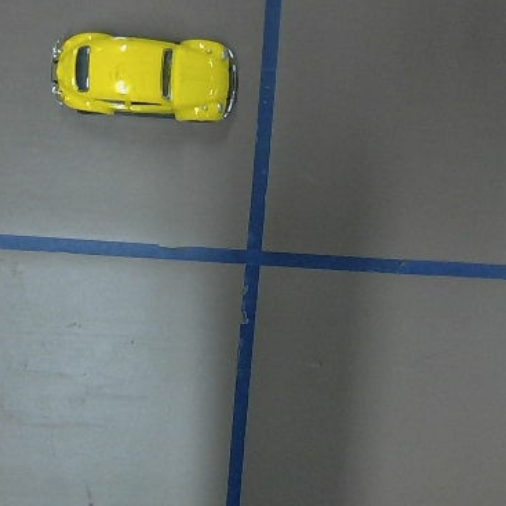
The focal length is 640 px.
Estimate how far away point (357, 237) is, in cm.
43.3
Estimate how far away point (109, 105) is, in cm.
39.4
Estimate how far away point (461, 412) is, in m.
0.460
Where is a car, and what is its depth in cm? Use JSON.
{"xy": [105, 75], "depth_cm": 38.1}
